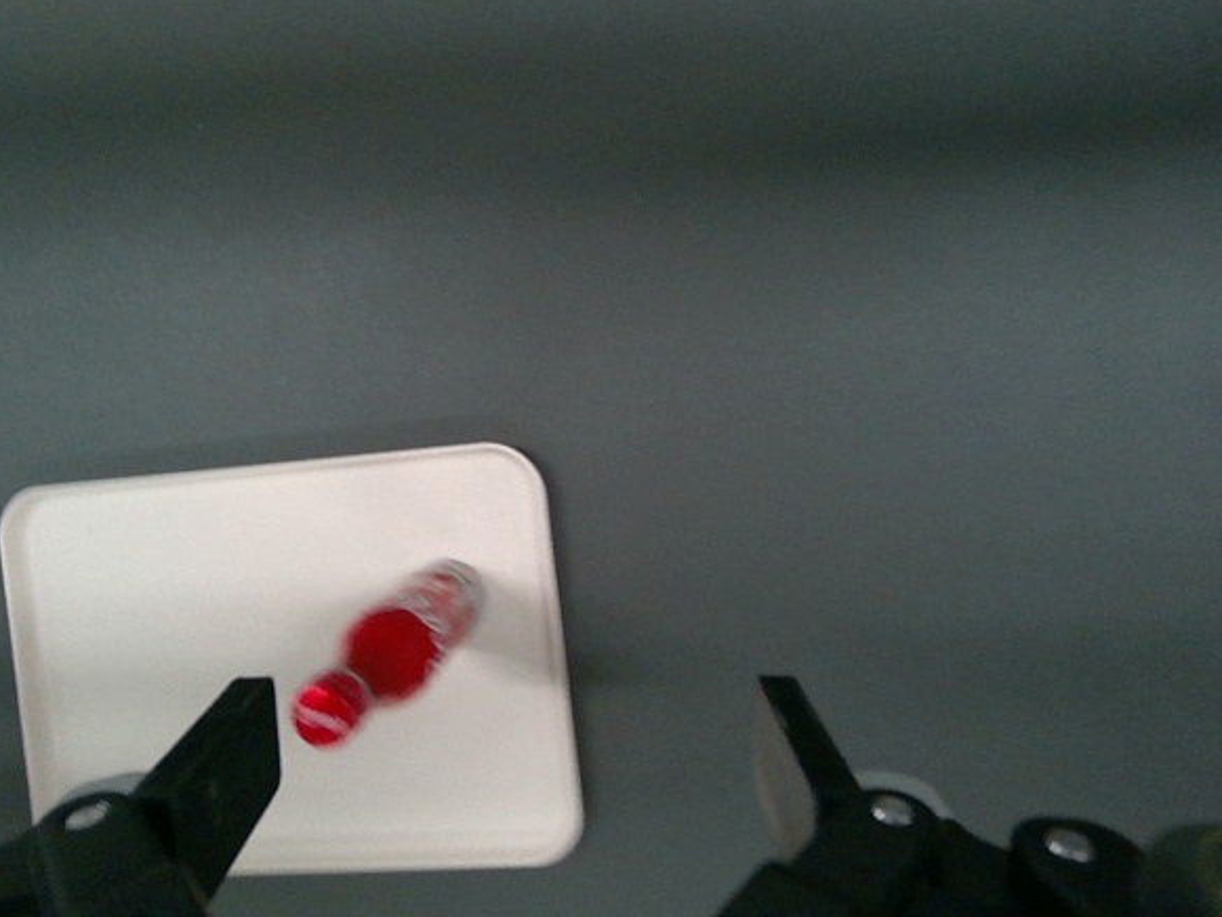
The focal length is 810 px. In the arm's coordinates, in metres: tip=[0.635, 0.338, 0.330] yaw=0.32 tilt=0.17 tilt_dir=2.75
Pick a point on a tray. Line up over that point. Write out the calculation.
Tray: pixel (152, 602)
Spot straight below the gripper: (616, 491)
Error right in the image ≈ -0.300 m
Error up in the image ≈ -0.071 m
Image right, in the arm's axes = (cos(yaw), sin(yaw)) = (cos(0.32), sin(0.32)) = (0.949, 0.315)
Image up, in the arm's axes = (-sin(yaw), cos(yaw)) = (-0.315, 0.949)
Move = error right × image right + error up × image up = -0.300 × (0.949, 0.315) + (-0.071) × (-0.315, 0.949) = (-0.262, -0.162) m
New position = tip + move = (0.635, 0.338) + (-0.262, -0.162) = (0.373, 0.176) m
Length of the move = √((-0.262)² + (-0.162)²) = 0.308 m
Lined up already (within 0.02 m)? 0.308 ≥ 0.02, so no
